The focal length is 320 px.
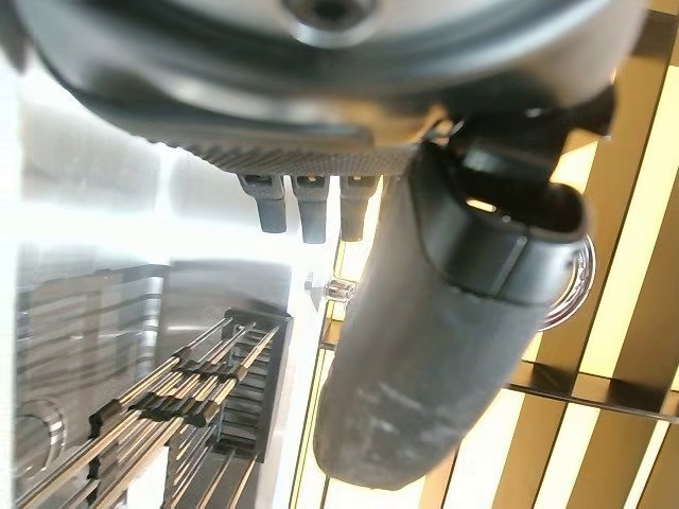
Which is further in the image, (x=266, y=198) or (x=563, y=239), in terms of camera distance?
(x=266, y=198)

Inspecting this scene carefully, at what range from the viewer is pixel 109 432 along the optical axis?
0.698 ft

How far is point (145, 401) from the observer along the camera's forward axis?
9.64 inches

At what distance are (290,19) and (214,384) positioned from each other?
0.30 meters

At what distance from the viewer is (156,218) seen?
0.43m

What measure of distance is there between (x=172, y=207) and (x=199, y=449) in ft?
1.05

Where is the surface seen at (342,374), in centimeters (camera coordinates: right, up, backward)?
(-0.2, -2.2, -6.6)

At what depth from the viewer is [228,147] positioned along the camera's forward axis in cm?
6.8

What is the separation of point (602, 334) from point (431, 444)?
78.5 cm

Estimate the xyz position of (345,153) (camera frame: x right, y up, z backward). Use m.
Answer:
(-0.001, 0.024, -0.067)

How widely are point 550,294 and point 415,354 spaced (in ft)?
0.07

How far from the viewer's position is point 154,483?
29.5 centimetres

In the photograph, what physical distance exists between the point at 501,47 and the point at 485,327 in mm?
38

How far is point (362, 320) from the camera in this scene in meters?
0.06

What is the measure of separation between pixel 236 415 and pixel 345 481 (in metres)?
0.44

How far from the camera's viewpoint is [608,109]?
50 mm

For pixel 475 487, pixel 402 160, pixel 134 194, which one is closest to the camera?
pixel 402 160

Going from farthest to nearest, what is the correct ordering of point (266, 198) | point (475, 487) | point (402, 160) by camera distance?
point (475, 487) → point (266, 198) → point (402, 160)

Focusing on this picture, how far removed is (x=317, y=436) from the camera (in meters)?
0.08

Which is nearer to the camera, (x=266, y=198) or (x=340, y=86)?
(x=340, y=86)

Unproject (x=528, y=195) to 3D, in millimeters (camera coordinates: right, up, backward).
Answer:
(29, 12, -52)

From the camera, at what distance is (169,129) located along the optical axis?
0.188ft

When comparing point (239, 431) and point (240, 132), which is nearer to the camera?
point (240, 132)
